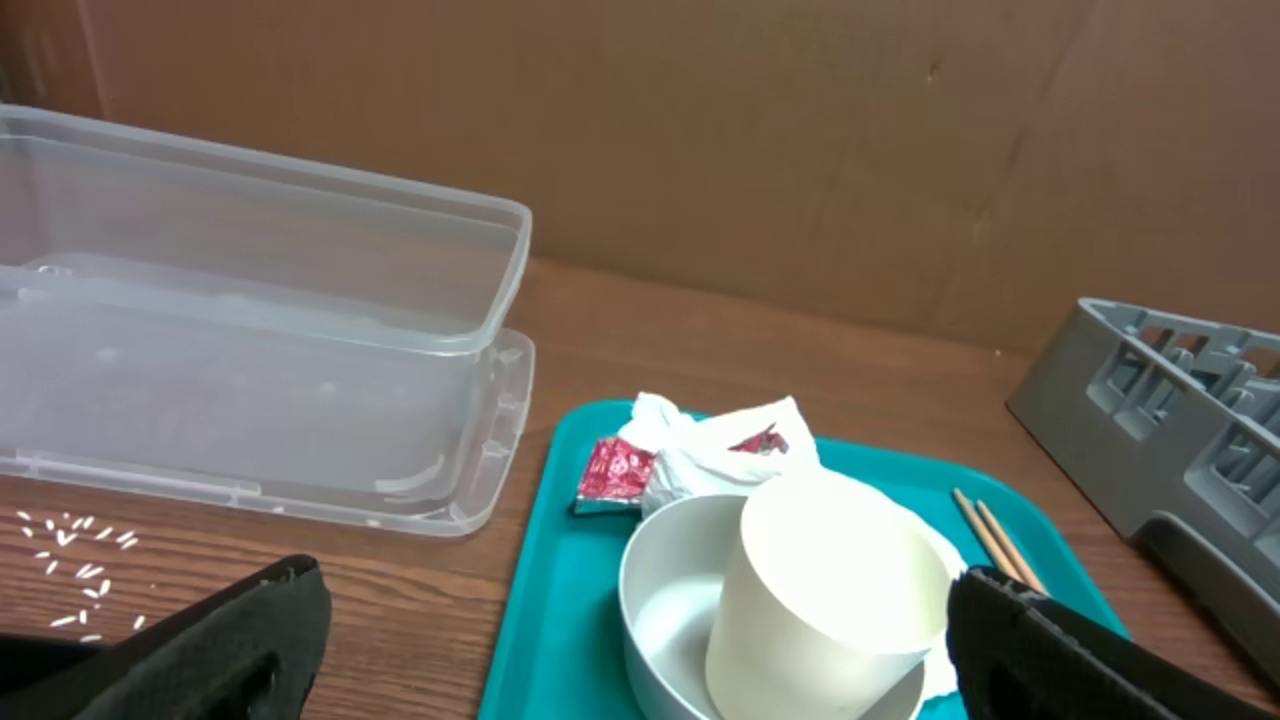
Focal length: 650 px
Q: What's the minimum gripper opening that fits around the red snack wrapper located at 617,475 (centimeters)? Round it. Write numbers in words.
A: three centimetres
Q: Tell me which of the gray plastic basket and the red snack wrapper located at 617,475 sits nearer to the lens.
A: the red snack wrapper
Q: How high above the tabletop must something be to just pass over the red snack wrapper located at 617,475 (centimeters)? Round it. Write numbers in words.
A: three centimetres
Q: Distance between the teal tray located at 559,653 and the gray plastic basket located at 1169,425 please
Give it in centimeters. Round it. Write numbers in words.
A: forty centimetres
